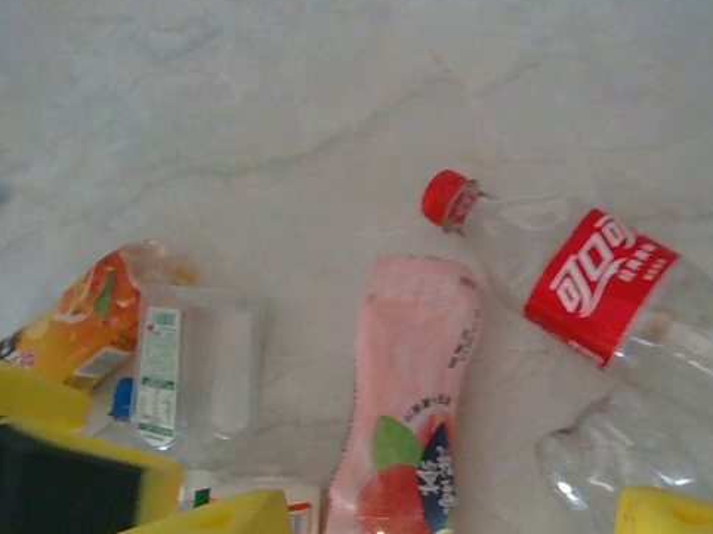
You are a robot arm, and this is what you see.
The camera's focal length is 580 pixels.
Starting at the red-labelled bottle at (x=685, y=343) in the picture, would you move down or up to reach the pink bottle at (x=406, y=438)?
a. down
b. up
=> a
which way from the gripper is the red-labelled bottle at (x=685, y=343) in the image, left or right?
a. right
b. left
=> a
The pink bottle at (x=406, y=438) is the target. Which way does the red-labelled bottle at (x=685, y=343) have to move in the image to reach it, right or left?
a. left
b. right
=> a
